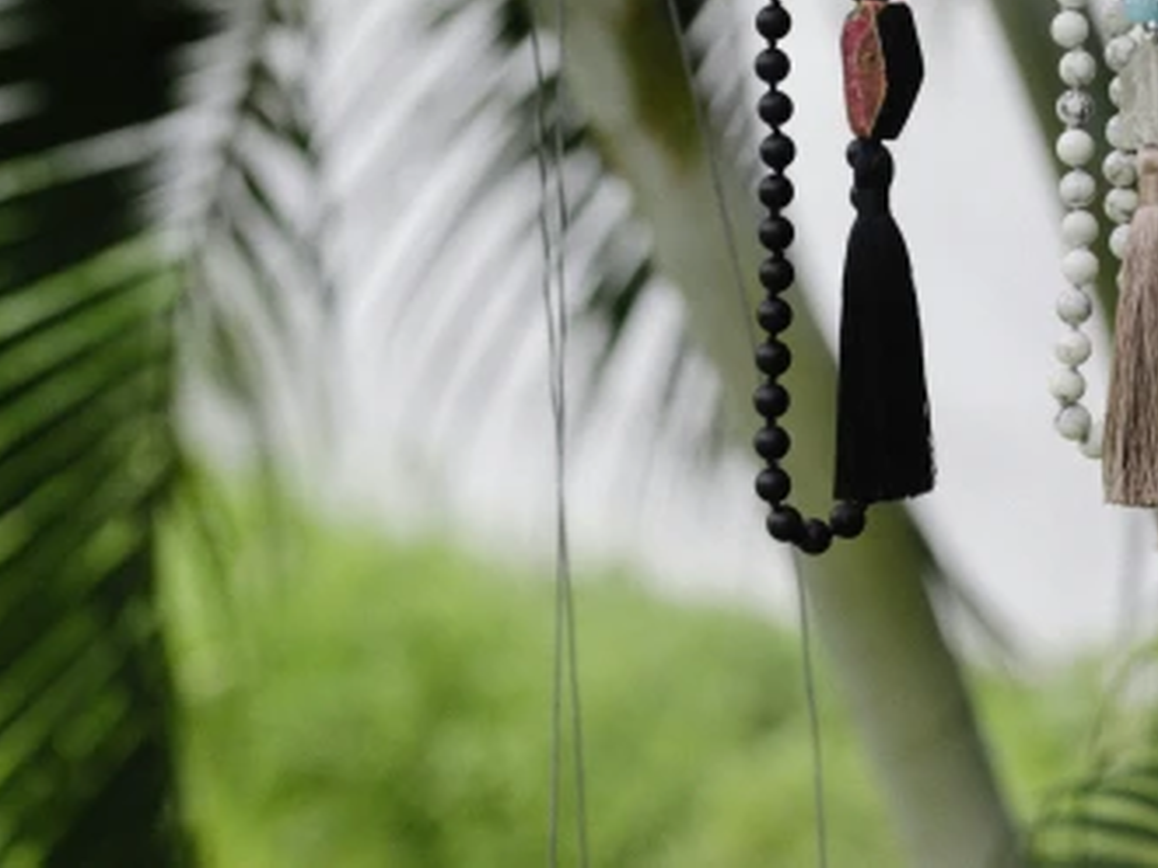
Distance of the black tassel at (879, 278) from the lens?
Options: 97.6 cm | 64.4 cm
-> 97.6 cm
